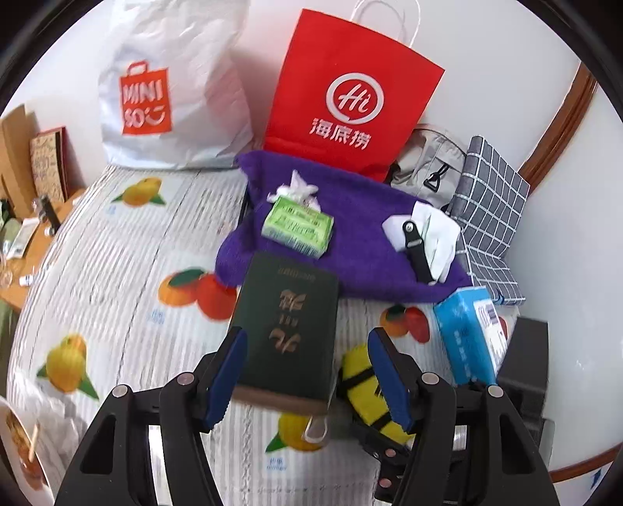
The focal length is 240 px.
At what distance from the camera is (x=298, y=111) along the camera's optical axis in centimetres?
30.1

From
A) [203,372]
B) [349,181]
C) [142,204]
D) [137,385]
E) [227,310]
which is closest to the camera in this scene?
[203,372]

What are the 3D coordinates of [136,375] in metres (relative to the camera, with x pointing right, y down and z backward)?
(-0.151, 0.093, -0.156)

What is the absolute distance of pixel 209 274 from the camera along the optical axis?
23.5cm

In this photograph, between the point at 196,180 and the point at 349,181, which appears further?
the point at 349,181

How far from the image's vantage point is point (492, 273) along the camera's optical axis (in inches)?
15.58

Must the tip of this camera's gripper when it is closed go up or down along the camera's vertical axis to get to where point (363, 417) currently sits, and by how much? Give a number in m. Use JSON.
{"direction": "down", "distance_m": 0.092}

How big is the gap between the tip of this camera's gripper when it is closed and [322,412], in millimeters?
63

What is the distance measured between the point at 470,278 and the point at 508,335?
0.19 meters

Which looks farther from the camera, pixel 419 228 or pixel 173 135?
pixel 419 228

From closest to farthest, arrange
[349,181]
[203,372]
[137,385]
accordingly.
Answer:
[203,372] < [137,385] < [349,181]

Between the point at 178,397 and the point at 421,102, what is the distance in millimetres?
430

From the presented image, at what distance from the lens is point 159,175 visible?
11.24 inches

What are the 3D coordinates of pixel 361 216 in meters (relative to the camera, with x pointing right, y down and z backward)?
(0.085, -0.084, -0.360)

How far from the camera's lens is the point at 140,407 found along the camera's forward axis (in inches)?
2.30

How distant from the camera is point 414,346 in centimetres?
26.5

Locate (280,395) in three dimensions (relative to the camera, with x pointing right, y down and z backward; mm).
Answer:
(-18, 80, -138)

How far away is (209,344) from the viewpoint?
0.649 ft

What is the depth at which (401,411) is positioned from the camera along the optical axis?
0.218 feet

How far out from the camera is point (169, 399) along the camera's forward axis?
0.06 metres

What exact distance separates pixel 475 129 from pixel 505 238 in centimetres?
27.6

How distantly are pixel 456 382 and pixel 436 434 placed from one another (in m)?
0.28

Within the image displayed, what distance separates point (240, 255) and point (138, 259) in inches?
4.83

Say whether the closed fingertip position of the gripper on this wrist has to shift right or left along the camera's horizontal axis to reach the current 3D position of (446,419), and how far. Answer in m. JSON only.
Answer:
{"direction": "right", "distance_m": 0.042}

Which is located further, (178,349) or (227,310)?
(227,310)

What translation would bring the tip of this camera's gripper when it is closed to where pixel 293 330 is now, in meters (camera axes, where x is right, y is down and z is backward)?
(-0.010, 0.008, -0.035)

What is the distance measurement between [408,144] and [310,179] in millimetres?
222
